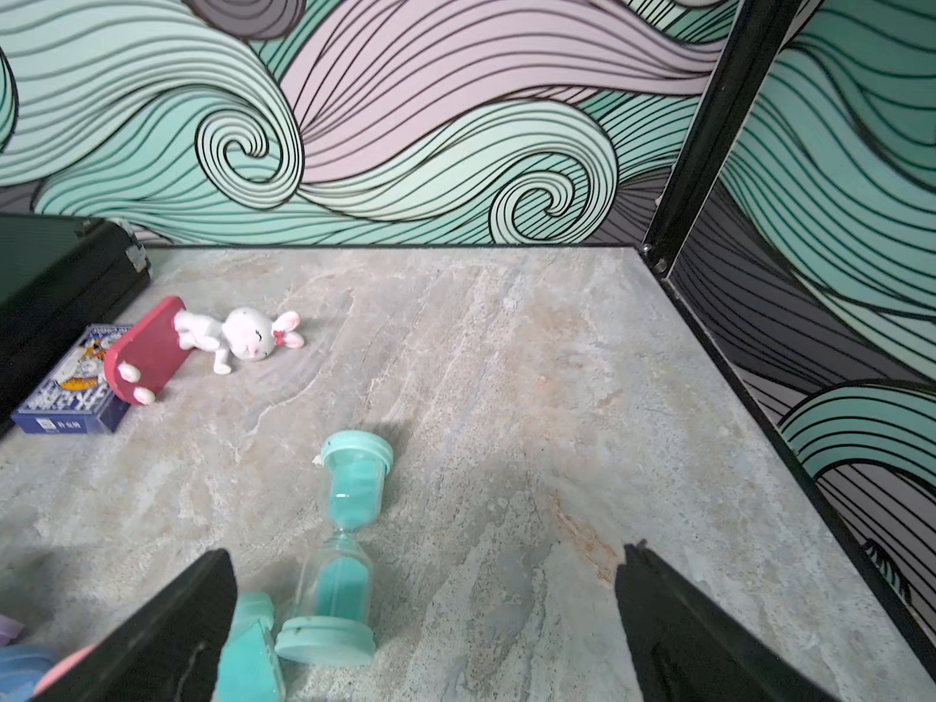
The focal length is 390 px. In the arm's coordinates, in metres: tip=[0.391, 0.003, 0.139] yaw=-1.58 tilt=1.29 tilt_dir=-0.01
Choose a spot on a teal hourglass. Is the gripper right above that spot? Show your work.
Teal hourglass: at (346, 547)
Going straight down, the gripper lands at: (411, 688)
Error right in the picture ≈ -0.035 m
Error up in the picture ≈ 0.051 m
Picture right, in the arm's axes = (cos(yaw), sin(yaw)) = (cos(-1.58), sin(-1.58)) = (-0.009, -1.000)
Picture up, in the arm's axes = (-sin(yaw), cos(yaw)) = (1.000, -0.009)
Move = error right × picture right + error up × picture up = -0.035 × (-0.009, -1.000) + 0.051 × (1.000, -0.009) = (0.051, 0.035) m
Target = tip + move = (0.391, 0.003) + (0.051, 0.035) = (0.442, 0.038) m
Length of the move = √(0.051² + 0.035²) = 0.062 m
Lined up (within 0.02 m)? 0.062 ≥ 0.02, so no
